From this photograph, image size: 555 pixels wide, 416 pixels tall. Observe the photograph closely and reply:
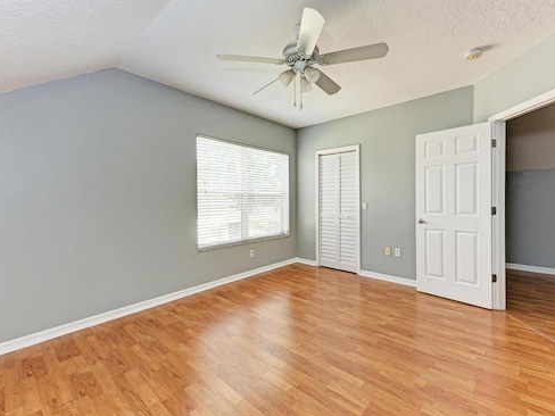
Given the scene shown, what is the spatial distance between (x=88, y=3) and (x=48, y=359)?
8.34ft

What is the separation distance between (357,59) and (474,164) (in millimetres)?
2036

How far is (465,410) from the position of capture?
5.03ft

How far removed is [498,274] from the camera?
280 cm

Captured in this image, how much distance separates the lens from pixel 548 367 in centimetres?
186

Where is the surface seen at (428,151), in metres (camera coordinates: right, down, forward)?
(1.92, -0.72, 3.26)

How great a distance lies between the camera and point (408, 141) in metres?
3.62

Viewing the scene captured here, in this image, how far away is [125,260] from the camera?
2.96 meters

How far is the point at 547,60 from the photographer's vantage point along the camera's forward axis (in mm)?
2083

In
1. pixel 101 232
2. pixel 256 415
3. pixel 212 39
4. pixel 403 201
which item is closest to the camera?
pixel 256 415

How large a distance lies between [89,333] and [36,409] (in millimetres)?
963

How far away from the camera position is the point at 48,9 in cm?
136

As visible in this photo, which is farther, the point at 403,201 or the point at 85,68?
the point at 403,201

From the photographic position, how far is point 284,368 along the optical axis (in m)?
1.97

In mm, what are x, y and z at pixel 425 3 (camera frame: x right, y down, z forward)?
(1023, -1405, 1722)

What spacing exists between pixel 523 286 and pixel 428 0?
382 cm

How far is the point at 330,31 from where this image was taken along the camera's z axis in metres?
2.03

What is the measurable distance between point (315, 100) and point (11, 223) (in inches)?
134

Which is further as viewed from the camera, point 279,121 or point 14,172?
point 279,121

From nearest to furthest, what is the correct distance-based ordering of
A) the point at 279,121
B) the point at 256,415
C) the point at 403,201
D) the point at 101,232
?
the point at 256,415
the point at 101,232
the point at 403,201
the point at 279,121

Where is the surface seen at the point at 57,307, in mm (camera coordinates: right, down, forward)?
(-2012, 906, 2553)

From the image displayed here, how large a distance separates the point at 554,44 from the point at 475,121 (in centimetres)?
107
